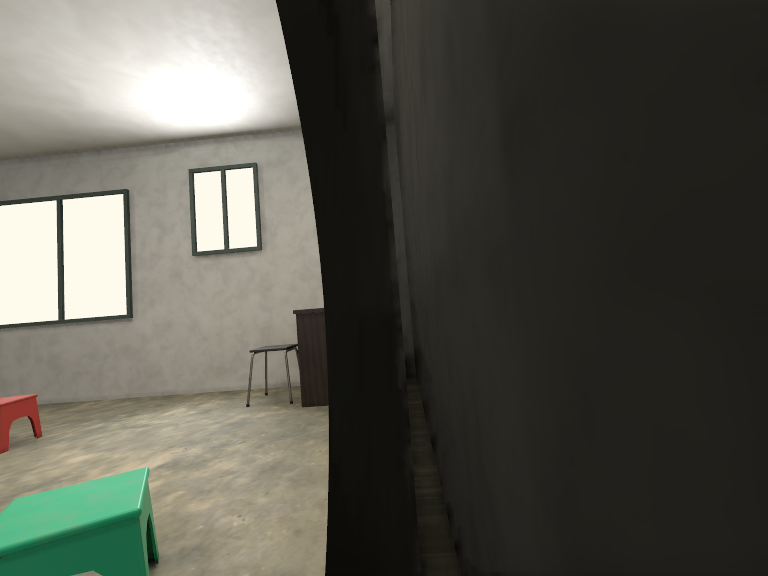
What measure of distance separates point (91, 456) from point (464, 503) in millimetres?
2274

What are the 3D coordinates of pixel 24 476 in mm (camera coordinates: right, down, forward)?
(-1802, 945, 1786)

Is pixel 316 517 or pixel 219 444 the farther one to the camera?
pixel 219 444

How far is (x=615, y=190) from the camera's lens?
153mm

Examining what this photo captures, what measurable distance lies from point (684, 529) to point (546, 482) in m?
0.144

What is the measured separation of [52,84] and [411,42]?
3.390 metres

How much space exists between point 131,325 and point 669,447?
458.9 centimetres

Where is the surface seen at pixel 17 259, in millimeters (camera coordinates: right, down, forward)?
(-3985, -310, 3875)

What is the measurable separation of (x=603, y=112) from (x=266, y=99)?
370.4 cm

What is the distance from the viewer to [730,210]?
0.102 metres

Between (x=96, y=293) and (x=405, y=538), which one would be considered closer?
(x=405, y=538)

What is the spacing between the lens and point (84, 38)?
7.990 feet

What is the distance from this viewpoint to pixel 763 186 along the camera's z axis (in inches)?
3.62

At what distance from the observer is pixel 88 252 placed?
3.841 meters

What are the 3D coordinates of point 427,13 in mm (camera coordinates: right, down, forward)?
(82, -520, 675)

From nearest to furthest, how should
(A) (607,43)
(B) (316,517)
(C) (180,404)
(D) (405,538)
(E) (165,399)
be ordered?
(D) (405,538), (A) (607,43), (B) (316,517), (C) (180,404), (E) (165,399)

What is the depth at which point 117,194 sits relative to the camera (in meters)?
3.867

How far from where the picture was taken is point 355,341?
3.1 cm

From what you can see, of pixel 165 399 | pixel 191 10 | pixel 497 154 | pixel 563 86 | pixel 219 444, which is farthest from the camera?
pixel 165 399

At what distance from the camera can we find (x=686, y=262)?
11.8 cm

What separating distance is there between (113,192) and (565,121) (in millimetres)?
4819

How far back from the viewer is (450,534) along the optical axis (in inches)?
41.84

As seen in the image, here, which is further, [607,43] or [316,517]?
[316,517]
